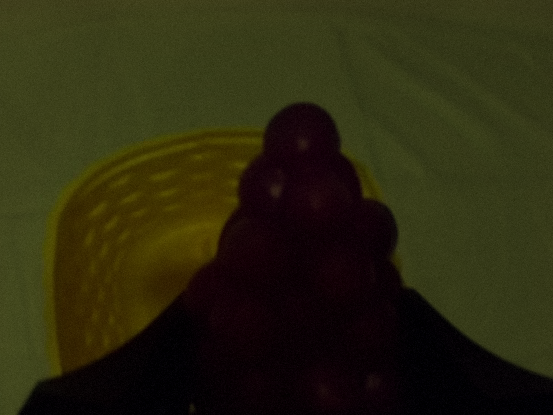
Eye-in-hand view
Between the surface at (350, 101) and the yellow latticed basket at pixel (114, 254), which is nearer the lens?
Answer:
Looks like the yellow latticed basket at pixel (114, 254).
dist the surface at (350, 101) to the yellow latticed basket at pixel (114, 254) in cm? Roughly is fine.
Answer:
It comes to 24cm.
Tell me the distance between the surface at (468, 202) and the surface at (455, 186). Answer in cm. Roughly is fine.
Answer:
That's roughly 2cm.
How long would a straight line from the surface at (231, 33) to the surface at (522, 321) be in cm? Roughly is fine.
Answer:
Close to 37cm.
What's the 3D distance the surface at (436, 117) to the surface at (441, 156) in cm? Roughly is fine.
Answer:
That's roughly 4cm.
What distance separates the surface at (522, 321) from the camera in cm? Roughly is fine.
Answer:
About 32cm from the camera.
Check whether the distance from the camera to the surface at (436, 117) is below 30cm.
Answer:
No.
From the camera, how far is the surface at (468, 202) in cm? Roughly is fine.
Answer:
35cm.
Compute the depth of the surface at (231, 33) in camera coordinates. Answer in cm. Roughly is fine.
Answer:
38cm or so.
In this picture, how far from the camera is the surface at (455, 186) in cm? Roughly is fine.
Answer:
Looks like 36cm.
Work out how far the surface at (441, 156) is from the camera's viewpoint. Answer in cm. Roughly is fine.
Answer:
I'd estimate 37cm.
